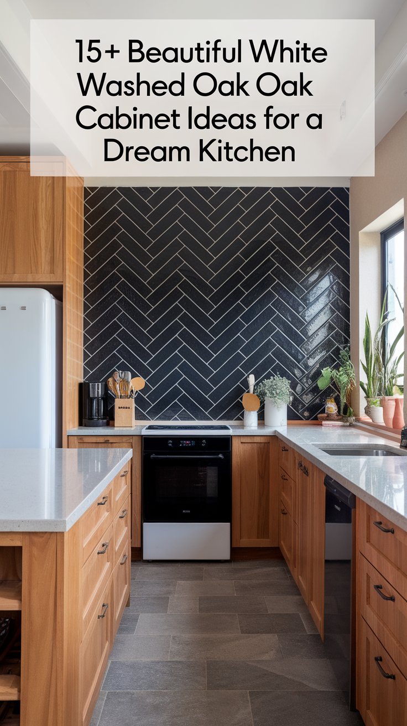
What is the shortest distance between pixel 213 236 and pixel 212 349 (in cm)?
88

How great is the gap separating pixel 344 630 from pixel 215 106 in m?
3.30

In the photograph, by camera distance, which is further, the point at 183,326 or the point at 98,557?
the point at 183,326

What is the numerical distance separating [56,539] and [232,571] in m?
2.24

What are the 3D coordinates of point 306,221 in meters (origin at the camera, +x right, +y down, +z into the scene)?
(0.80, -1.11, 4.04)

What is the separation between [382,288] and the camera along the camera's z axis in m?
3.79

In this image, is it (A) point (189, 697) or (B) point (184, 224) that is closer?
(A) point (189, 697)

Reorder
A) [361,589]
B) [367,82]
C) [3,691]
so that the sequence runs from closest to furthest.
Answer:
[3,691], [361,589], [367,82]

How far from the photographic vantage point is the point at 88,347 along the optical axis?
13.3 ft

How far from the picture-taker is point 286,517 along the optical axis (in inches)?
129

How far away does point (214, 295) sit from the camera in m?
4.04

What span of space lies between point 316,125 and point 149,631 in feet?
11.5

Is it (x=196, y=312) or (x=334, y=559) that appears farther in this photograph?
(x=196, y=312)

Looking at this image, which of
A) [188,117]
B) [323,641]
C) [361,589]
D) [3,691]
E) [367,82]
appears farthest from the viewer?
[188,117]

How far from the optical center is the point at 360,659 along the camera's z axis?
1.76 metres

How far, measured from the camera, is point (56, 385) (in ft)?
11.7

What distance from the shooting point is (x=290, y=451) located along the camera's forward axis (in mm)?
3107

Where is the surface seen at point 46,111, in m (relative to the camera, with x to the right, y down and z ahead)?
(-0.91, -1.46, 3.01)

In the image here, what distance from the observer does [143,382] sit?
396 centimetres

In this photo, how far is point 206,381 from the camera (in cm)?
402

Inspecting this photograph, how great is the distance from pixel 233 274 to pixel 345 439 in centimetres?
164

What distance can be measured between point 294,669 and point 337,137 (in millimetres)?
3201

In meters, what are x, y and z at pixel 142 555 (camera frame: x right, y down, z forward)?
(-0.41, 1.30, 3.49)
